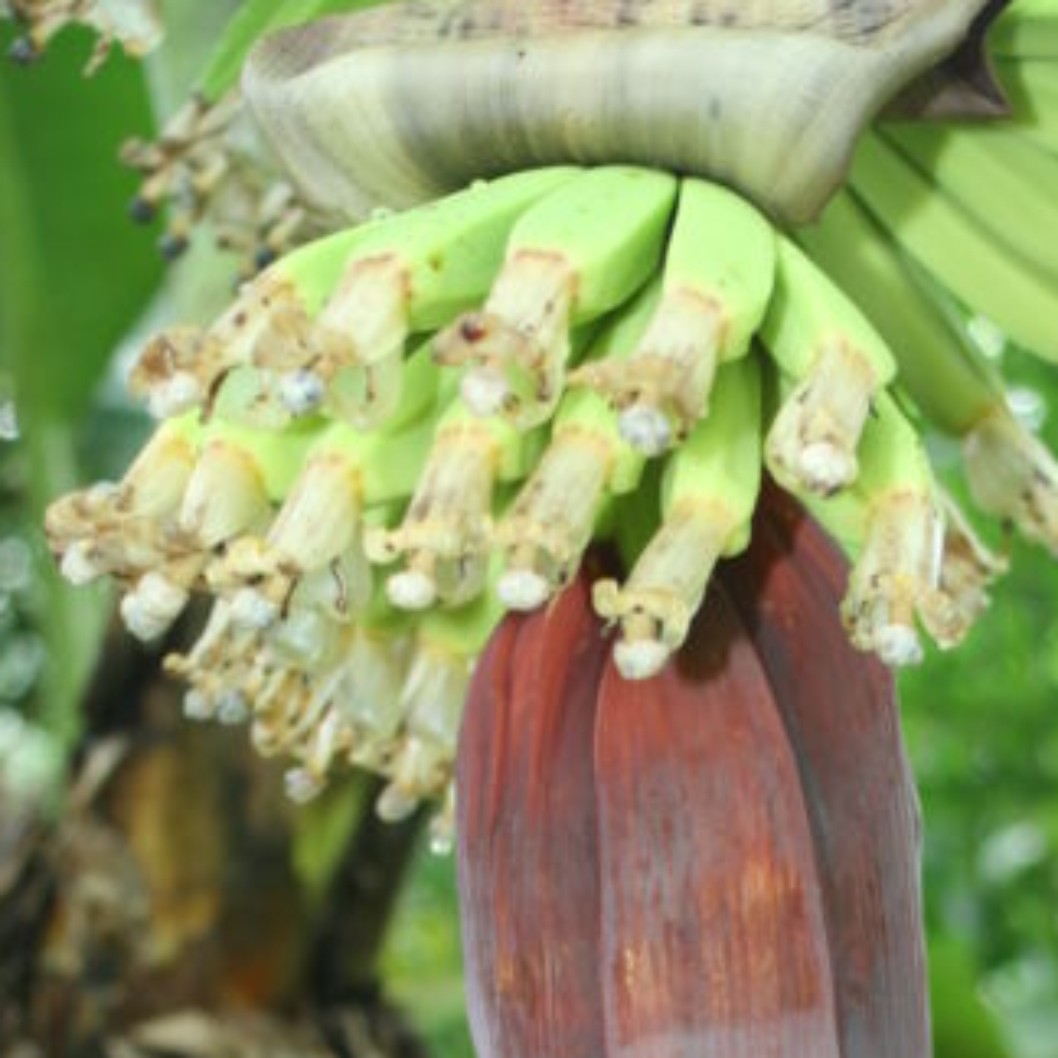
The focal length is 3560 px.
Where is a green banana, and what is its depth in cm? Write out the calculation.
Position in the image: (337, 305)
Edge pixels: (148, 406), (573, 174)
Span in the image = sqrt((573 - 148)^2 + (406 - 174)^2) = 484 px
Actual span ≈ 9.0 cm
Distance from the camera = focal length * actual span / span in the image = 3560 * 9.0 / 484 = 66.2 cm
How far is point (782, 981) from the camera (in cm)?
63.8
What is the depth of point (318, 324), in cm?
65.5
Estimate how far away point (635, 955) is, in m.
0.64
